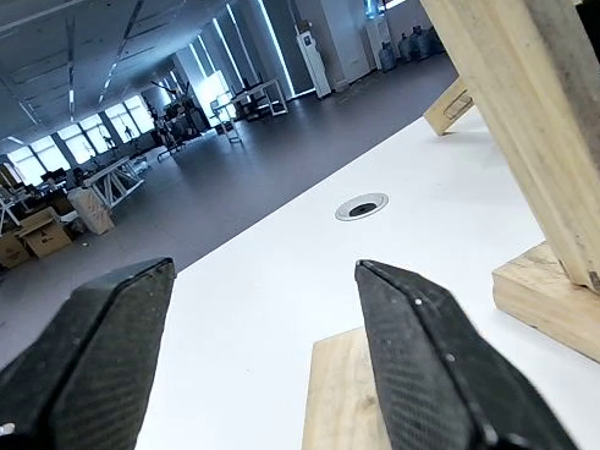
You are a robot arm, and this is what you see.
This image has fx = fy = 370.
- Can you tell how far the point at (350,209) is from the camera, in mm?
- 437 millimetres.
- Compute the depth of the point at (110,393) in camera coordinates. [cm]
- 6.3 centimetres.
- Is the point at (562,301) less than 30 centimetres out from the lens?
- Yes.
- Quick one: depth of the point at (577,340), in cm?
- 16.9 centimetres.
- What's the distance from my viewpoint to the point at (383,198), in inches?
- 16.8 inches.
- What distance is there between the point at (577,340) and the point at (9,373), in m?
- 0.205 metres.
